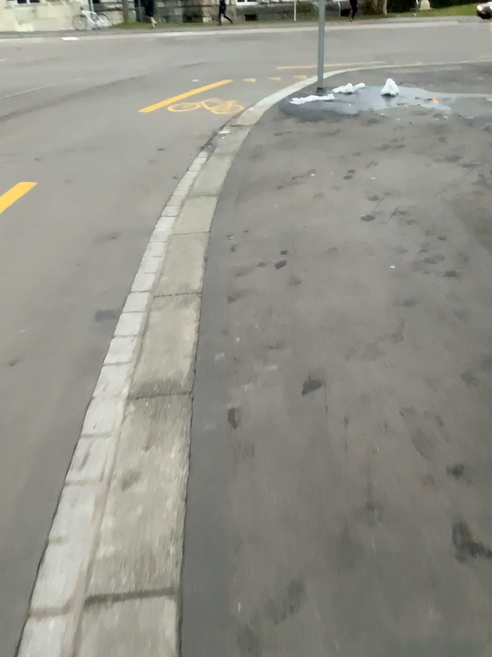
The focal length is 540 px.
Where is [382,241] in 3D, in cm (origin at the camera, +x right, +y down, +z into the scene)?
(81, -47, 319)

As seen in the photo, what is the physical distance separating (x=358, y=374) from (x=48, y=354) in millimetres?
1344

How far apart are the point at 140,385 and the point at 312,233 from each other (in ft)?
5.41

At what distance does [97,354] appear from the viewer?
2.38m

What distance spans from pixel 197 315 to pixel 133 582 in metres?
1.34

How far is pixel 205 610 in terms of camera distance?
4.43ft

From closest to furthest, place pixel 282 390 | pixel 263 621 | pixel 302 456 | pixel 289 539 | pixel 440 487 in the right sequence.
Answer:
pixel 263 621 < pixel 289 539 < pixel 440 487 < pixel 302 456 < pixel 282 390

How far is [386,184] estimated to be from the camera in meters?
4.07

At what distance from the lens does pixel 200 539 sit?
153cm

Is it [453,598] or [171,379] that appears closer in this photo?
[453,598]

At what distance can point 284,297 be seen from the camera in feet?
8.73

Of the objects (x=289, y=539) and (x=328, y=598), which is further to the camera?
(x=289, y=539)

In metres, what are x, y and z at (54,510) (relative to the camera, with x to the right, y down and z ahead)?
(-0.59, 0.58, 1.67)

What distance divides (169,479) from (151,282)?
1.43 m

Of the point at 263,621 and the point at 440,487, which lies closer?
the point at 263,621

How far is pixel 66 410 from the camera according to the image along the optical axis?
6.80 feet

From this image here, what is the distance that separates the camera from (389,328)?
2.39 metres

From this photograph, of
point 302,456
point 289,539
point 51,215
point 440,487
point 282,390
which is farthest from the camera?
point 51,215

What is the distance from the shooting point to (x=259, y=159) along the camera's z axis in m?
4.77

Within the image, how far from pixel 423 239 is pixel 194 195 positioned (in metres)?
1.74

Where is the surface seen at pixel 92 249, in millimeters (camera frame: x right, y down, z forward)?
(-943, -447, 3342)

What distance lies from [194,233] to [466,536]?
244 centimetres

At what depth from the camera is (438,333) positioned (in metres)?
2.34
